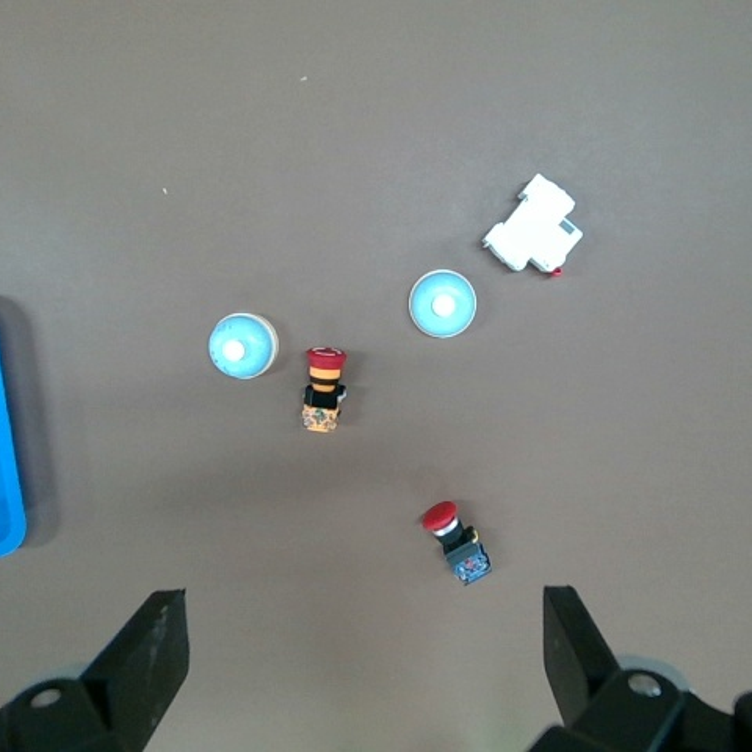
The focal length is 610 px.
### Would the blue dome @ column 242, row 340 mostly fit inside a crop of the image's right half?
no

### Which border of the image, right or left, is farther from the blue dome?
right

